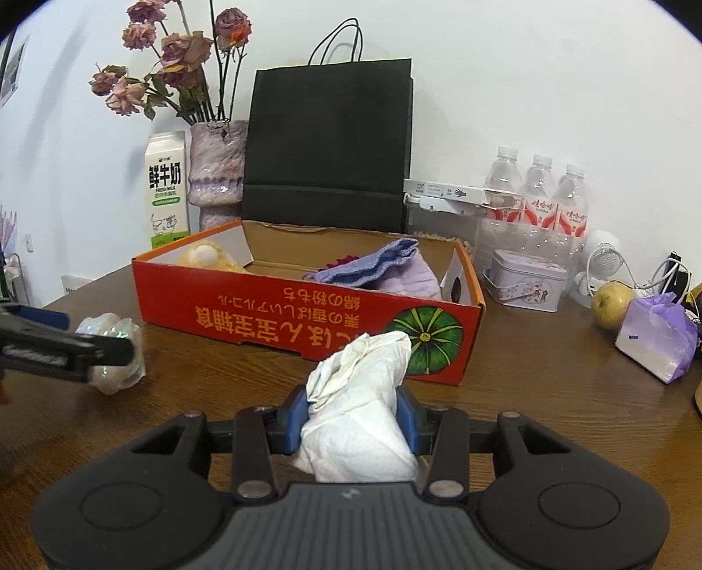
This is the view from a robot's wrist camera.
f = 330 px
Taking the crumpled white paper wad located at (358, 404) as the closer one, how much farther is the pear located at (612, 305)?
22.7 cm

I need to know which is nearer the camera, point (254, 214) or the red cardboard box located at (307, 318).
the red cardboard box located at (307, 318)

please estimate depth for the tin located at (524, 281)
39.7 cm

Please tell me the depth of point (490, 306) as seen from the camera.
40.7 cm

